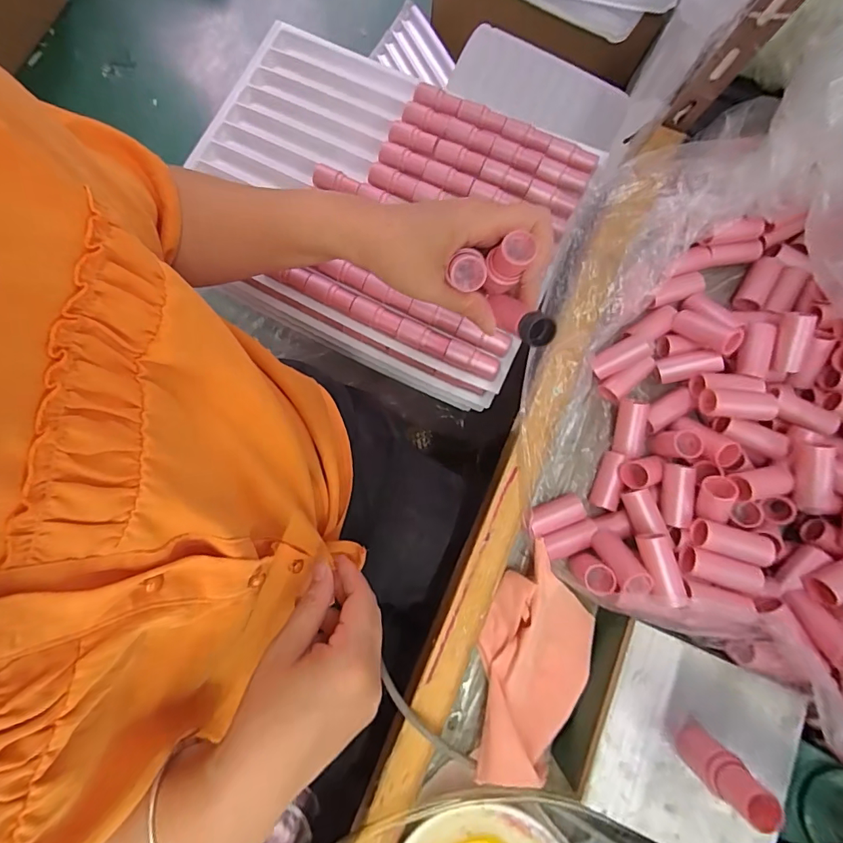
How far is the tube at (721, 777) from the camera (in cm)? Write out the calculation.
Opposite edges: (677, 728), (780, 830)
Real size ≈ 8.9 cm
Apparent size = √((780 − 677)² + (830 − 728)²) = 145 px
Focal length ≈ 450 px
Depth = focal length × real size ÷ apparent size = 450 × 8.9 ÷ 145 = 27.6 cm
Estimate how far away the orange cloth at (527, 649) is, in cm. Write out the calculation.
Opposite edges: (541, 541), (513, 787)
Real size ≈ 18.3 cm
Apparent size = √((541 − 513)² + (787 − 541)²) = 248 px
Depth = focal length × real size ÷ apparent size = 450 × 18.3 ÷ 248 = 33.2 cm
